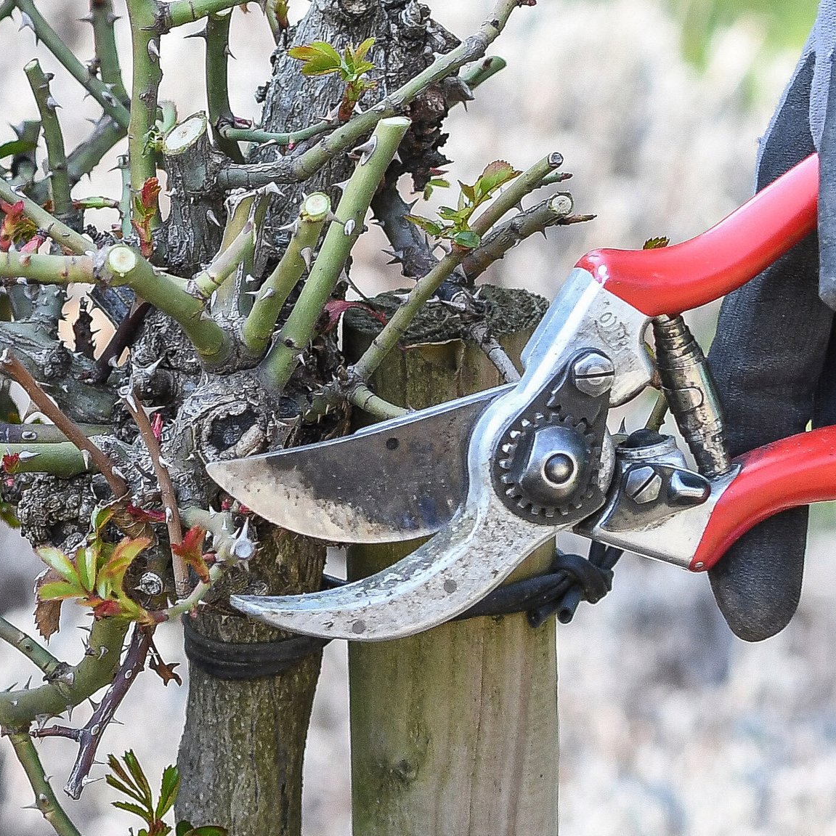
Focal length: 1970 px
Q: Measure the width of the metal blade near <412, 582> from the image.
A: 0.6in
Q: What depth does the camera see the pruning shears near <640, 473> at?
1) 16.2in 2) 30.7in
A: 1
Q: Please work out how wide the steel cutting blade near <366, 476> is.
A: 0.9in
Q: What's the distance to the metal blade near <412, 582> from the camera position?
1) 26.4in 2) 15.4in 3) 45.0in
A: 2
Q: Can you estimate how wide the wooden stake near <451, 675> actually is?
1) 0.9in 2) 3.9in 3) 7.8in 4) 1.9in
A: 4
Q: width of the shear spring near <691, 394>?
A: 0.4in
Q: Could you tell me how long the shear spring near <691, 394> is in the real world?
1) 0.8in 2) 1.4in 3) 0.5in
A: 2
